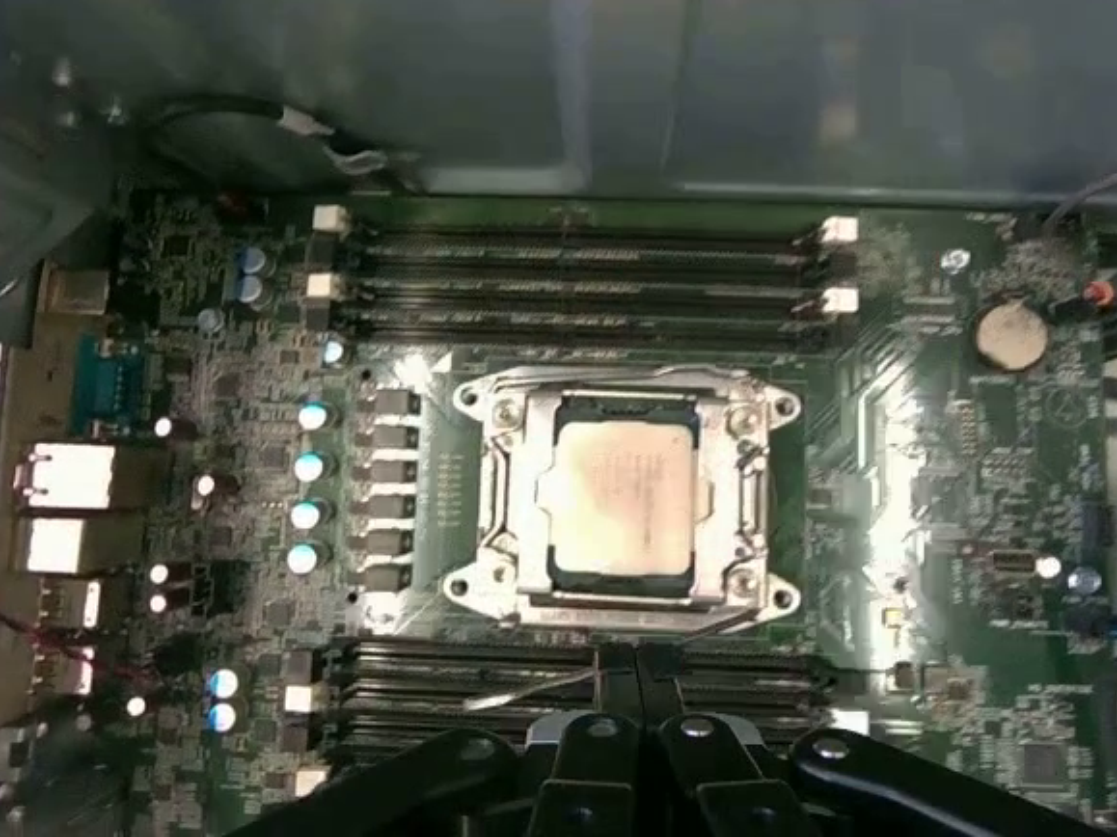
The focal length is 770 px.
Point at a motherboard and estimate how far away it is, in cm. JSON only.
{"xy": [473, 440], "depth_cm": 23.2}
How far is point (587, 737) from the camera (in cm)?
10.9
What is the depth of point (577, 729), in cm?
11.2
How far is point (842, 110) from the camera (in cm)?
18.3
